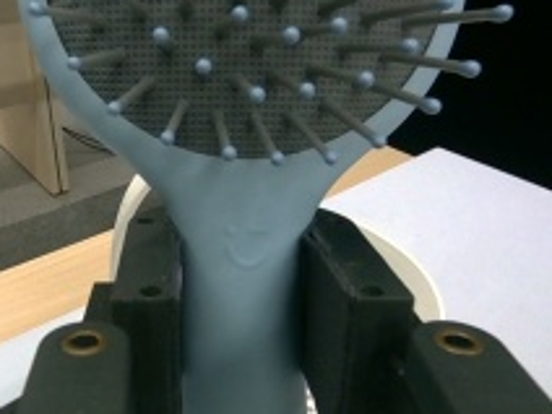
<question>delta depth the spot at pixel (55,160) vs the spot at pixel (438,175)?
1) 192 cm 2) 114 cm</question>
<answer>2</answer>
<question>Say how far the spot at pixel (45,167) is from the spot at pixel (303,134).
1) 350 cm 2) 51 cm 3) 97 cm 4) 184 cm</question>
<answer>4</answer>
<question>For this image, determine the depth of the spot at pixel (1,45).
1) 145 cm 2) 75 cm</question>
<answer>1</answer>
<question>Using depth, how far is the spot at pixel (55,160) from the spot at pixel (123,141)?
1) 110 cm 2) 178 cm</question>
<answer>2</answer>
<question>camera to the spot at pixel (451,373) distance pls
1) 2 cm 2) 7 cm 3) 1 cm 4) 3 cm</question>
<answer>2</answer>
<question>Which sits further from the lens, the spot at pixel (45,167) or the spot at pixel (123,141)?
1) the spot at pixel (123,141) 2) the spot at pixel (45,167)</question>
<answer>2</answer>
